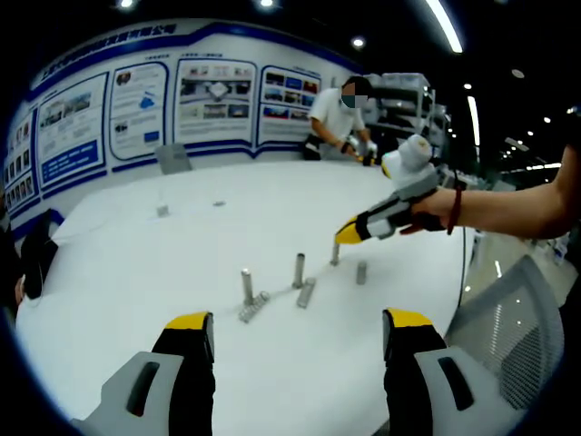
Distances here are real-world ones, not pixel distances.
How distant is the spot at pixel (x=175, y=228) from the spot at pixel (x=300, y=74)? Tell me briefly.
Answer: roughly 272.8cm
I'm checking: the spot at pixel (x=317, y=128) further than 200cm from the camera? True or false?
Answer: False
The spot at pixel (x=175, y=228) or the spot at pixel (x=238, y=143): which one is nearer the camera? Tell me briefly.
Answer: The nearer one is the spot at pixel (x=175, y=228).
